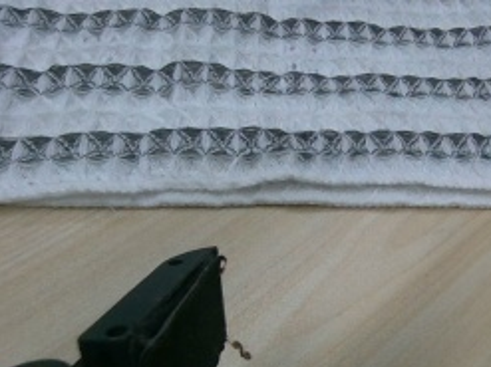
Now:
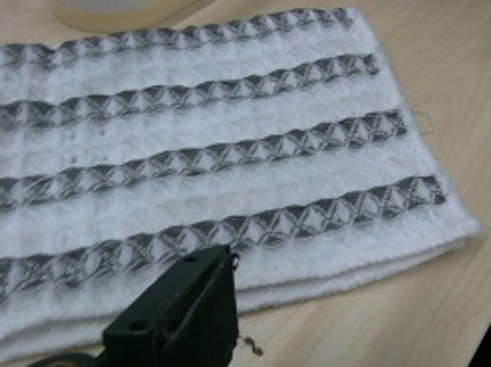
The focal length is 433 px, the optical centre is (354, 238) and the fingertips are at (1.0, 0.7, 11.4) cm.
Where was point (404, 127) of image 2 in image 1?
out of view
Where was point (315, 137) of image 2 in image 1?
[490, 86]
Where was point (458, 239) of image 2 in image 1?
out of view
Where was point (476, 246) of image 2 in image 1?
out of view
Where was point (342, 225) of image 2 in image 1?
out of view
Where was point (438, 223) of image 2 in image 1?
out of view
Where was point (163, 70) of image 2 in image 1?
[364, 10]
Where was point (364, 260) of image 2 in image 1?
out of view
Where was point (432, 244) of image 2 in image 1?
out of view
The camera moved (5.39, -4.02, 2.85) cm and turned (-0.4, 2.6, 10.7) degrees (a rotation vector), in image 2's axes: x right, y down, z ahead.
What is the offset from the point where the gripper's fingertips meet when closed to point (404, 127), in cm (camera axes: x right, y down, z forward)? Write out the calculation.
In image 1: out of view, so can't triangulate
Depth ≈ 17.3 cm
Right of the camera = (x - centre x) × depth / focal length = (404 - 354) × 17.3 / 433 = 2.0 cm
Down from the camera = (y - centre y) × depth / focal length = (127 - 238) × 17.3 / 433 = -4.4 cm
Offset = (right, down, depth) - fingertips = (2.0, -4.4, 17.3) - (1.0, 0.7, 11.4) = (1.0, -5.1, 5.9) cm
Between the fingers? no
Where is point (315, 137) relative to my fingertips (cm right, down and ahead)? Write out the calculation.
In image 1: (490, 86)
Lens distortion: small
Without the rotation = (490, 86) rotated by (0.4, -2.6, -10.7) degrees = (439, 64)
Shift in x = 439 - 315 = 124 px
Pixels from centre = 439 - 354 = 85 px
Depth = (focal length × move right - pixels from centre × move ahead) / shift = (433 × 5.39 - 85 × 2.85) / 124 = (2333.87 - 242.25) / 124 = 2091.62 / 124 = 16.9 cm
Right of the camera = (x - centre x) × depth / focal length = (315 - 354) × 16.9 / 433 = -1.5 cm
Down from the camera = (y - centre y) × depth / focal length = (137 - 238) × 16.9 / 433 = -3.9 cm
Offset = (right, down, depth) - fingertips = (-1.5, -3.9, 16.9) - (1.0, 0.7, 11.4) = (-2.5, -4.6, 5.5) cm
Between the fingers? no
